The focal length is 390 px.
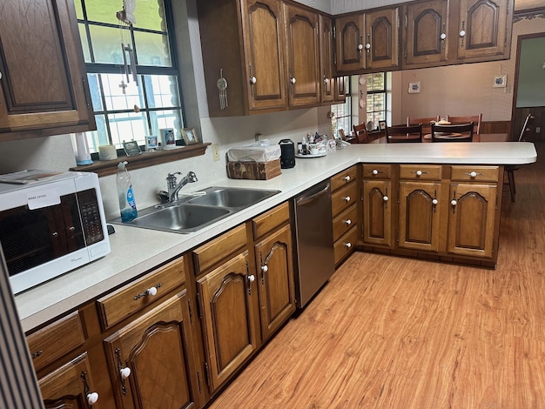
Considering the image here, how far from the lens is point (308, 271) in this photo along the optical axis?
2.54 meters

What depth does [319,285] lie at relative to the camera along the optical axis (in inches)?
107

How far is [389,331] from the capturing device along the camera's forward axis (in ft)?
7.62

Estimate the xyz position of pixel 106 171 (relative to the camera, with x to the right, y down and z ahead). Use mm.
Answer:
(-806, -159, 1902)

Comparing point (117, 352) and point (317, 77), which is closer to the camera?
point (117, 352)

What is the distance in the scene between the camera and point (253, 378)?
200 centimetres

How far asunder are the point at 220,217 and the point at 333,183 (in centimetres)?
123

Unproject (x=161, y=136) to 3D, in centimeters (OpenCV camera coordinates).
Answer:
(-67, -41, 236)

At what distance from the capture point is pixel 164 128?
2394mm

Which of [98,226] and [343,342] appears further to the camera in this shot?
[343,342]

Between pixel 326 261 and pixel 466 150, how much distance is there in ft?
4.81

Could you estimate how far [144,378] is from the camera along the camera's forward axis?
1.41 m

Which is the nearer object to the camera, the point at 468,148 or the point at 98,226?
the point at 98,226

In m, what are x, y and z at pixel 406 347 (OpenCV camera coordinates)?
(0.73, 0.79, 2.16)

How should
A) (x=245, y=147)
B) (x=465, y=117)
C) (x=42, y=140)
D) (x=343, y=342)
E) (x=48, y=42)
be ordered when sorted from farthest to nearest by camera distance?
(x=465, y=117), (x=245, y=147), (x=343, y=342), (x=42, y=140), (x=48, y=42)

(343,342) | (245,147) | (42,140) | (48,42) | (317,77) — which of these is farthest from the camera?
(317,77)

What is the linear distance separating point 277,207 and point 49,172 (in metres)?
1.14

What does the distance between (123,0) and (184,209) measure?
44.6 inches

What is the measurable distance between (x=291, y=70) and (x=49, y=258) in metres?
2.15

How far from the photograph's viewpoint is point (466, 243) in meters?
2.99

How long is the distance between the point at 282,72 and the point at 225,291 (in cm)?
164

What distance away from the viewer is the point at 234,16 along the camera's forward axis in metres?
2.30

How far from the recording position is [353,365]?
80.7 inches
